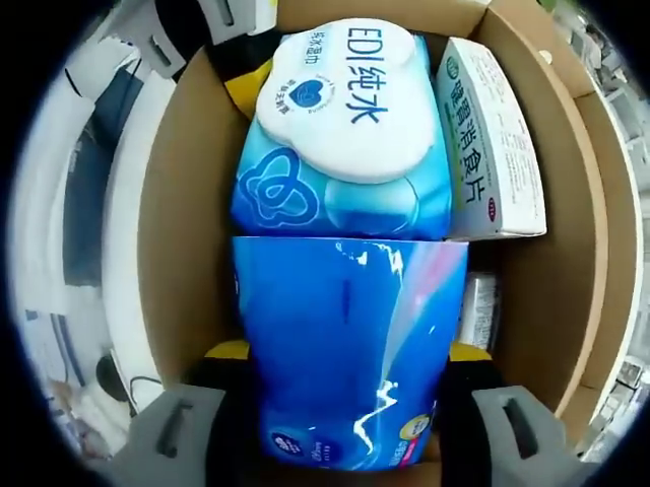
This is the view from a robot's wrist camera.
* **the point at (496, 345) z distance from camera (millimetres):** 87
* **depth to the point at (511, 270) (millimetres):** 82
* **est. distance the point at (211, 400) to the point at (432, 392) (millimetres):** 85
* **camera depth of the point at (432, 392) (millimetres):** 70
* **measured depth of the point at (275, 329) (millimetres):** 73
